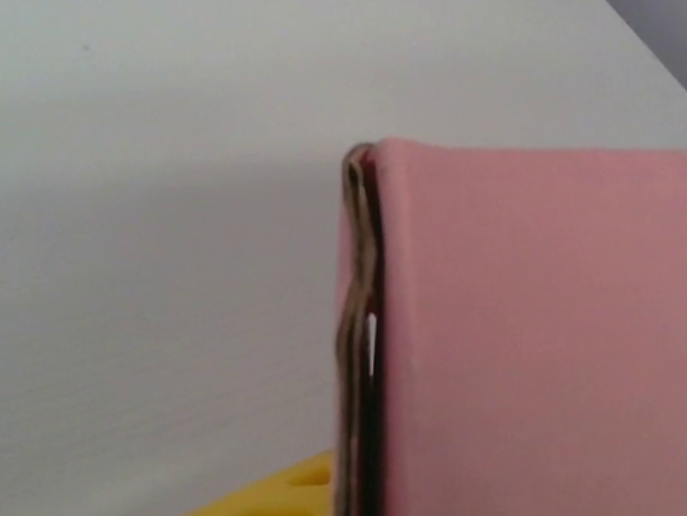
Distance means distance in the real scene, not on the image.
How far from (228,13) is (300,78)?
0.063m

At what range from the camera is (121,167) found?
280 mm

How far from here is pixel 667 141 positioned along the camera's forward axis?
480mm

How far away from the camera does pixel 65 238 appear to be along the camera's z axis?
251 millimetres

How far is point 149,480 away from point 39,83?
19.3 cm

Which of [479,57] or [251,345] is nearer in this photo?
[251,345]

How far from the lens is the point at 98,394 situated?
0.221 m

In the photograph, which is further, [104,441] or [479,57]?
[479,57]

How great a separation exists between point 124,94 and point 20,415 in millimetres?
166

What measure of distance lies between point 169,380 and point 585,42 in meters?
0.477

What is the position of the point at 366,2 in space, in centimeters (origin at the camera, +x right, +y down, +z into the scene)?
(1.7, -18.5, 43.5)

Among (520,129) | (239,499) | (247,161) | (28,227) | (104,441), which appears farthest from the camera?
(520,129)

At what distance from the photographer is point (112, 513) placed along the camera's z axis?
0.202 metres

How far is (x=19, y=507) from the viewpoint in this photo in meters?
0.194

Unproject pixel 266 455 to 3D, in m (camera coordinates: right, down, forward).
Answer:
(-0.029, 0.075, 0.229)

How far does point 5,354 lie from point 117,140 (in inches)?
4.49

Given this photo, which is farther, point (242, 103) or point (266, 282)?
point (242, 103)

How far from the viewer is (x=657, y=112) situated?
0.504m

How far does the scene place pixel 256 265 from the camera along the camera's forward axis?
276mm

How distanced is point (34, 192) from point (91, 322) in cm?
6.6

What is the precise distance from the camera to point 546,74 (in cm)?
47.0

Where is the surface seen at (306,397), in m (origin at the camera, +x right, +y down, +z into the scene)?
(-0.015, 0.057, 0.248)

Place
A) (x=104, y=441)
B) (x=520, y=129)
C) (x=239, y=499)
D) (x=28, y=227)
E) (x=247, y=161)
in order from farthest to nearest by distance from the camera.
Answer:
1. (x=520, y=129)
2. (x=247, y=161)
3. (x=28, y=227)
4. (x=104, y=441)
5. (x=239, y=499)
